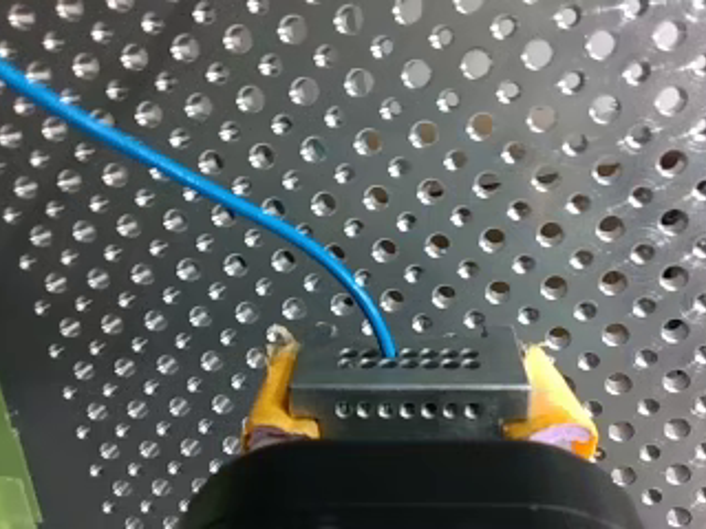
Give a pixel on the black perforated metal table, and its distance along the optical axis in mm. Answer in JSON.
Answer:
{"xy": [645, 166], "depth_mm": 217}

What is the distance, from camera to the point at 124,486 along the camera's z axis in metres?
0.316

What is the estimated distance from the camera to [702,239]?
21.9 centimetres

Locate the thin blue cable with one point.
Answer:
[204,184]

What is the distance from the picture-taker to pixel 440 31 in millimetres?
220

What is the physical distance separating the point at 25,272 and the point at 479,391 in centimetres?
23.2

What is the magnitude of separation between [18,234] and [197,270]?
0.246ft

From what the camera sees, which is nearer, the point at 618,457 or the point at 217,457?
the point at 618,457

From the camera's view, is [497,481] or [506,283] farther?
[506,283]

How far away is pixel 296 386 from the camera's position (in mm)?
122

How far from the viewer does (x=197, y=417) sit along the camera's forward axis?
0.290 metres

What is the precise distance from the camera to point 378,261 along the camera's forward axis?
249 mm

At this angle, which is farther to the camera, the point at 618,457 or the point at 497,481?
the point at 618,457

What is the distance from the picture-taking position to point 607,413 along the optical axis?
9.68 inches

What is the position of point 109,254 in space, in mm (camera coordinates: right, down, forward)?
(-98, -4, 276)

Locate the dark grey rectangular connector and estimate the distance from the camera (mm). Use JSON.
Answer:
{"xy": [409, 382], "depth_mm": 120}

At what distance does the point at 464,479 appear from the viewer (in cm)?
8.4

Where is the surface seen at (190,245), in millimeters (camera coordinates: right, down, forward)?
(-63, -7, 265)

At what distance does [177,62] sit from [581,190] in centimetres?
14.9

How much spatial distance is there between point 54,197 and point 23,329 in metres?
0.064
